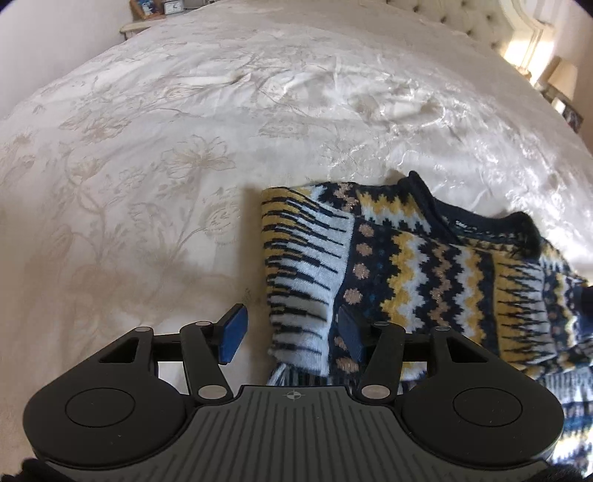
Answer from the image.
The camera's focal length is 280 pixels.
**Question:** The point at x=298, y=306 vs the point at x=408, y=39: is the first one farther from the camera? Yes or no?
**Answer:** no

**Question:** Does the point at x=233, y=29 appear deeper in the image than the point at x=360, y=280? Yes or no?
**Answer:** yes

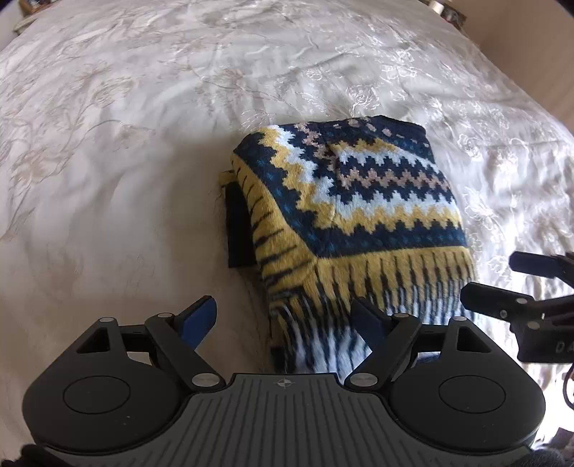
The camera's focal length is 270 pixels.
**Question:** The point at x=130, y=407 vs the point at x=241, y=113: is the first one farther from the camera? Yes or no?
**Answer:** no

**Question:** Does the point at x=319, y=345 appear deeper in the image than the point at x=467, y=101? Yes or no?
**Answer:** no

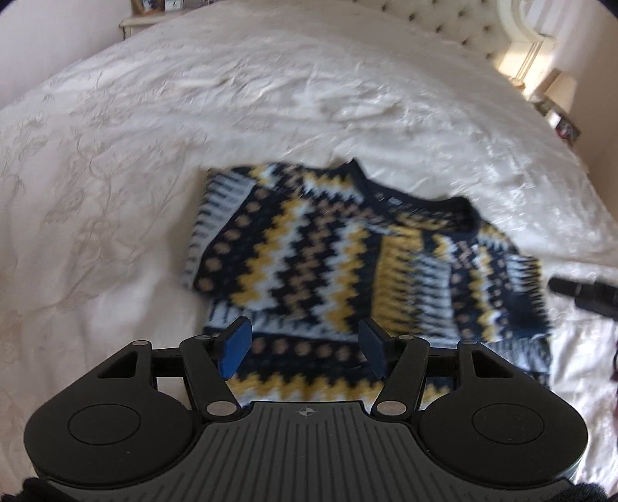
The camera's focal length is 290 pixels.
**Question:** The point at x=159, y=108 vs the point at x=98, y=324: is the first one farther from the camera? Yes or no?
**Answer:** yes

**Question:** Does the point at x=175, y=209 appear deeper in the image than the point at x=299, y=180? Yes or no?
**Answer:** no

